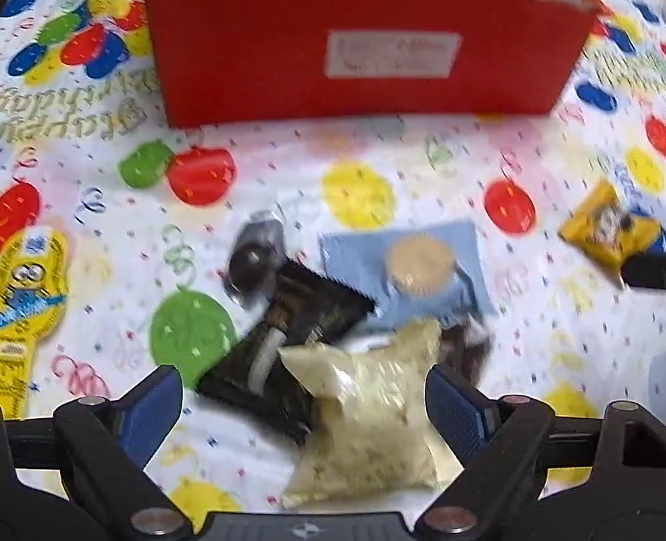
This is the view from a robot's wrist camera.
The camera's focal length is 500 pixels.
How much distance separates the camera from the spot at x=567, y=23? ~26.6 cm.
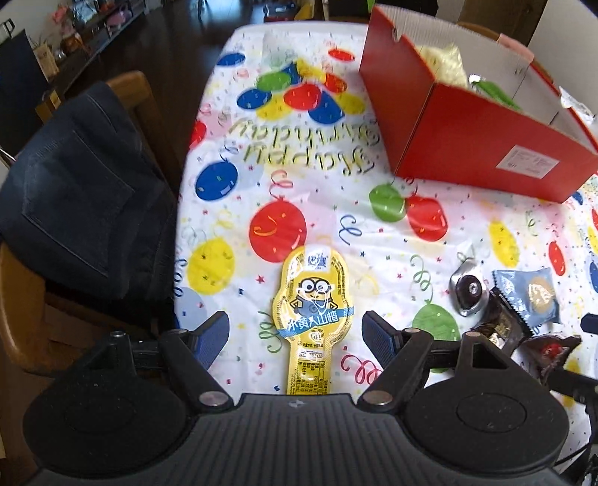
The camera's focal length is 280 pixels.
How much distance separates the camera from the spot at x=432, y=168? ~22.8 cm.
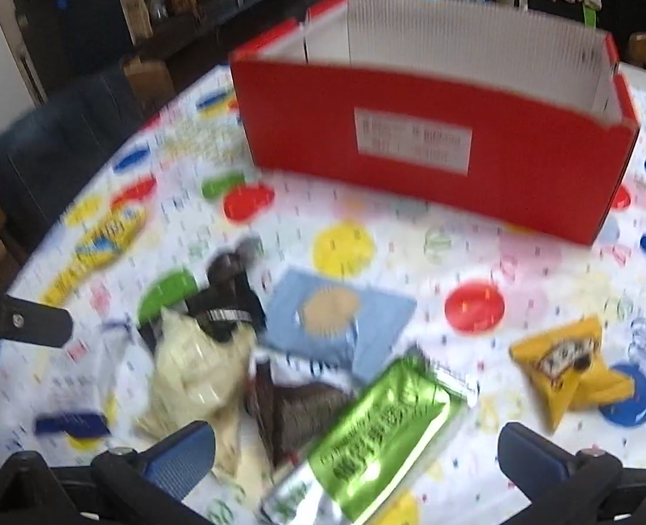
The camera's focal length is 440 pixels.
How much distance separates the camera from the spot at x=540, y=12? ~151.8 cm.
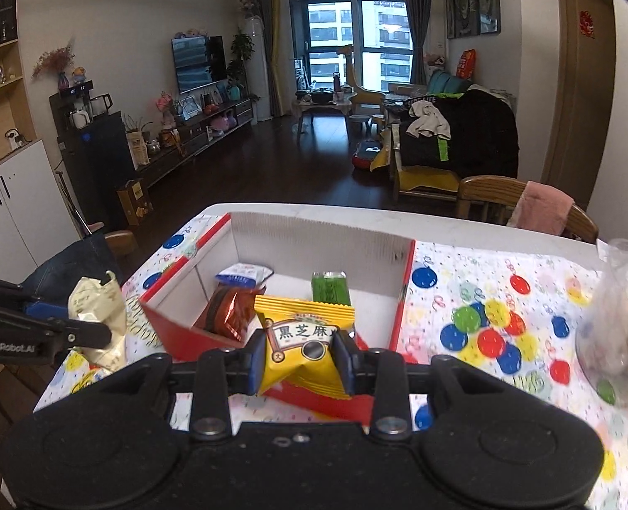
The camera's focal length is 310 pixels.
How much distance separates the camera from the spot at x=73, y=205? ~174.9 cm.
